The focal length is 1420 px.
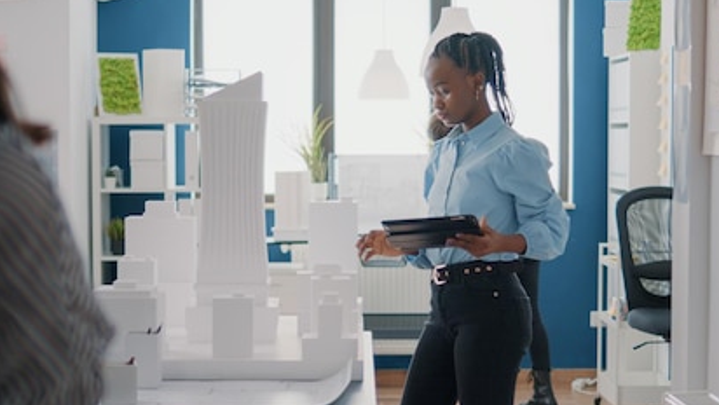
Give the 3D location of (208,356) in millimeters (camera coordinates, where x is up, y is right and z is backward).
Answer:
(-333, -326, -3060)

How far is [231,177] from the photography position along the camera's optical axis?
3.30 m

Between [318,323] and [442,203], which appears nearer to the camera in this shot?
[318,323]

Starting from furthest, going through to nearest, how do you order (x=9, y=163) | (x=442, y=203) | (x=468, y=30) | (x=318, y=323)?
(x=468, y=30) > (x=442, y=203) > (x=318, y=323) > (x=9, y=163)

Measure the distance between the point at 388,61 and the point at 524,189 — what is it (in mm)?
3676

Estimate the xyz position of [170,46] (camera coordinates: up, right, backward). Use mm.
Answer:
(836, -1013, -7644)

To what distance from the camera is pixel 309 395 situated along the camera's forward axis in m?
2.84

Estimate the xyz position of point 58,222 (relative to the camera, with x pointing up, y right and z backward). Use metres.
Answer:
(-0.02, -0.24, -1.13)

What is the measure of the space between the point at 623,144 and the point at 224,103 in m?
4.17

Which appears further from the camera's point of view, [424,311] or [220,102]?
[424,311]

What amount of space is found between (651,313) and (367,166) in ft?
7.32

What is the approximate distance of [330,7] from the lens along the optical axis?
25.5 feet

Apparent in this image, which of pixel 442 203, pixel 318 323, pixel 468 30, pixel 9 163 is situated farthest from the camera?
pixel 468 30

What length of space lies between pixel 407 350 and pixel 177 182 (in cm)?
154

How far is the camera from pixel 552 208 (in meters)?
3.37

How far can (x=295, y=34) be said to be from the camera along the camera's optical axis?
781 centimetres

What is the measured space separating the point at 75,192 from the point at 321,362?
4.19 meters

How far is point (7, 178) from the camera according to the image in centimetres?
110

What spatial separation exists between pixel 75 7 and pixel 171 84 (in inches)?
25.1

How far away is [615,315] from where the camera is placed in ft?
21.9

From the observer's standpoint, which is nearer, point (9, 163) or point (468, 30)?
point (9, 163)

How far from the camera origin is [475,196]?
11.1ft

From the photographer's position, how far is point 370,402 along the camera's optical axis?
277 centimetres
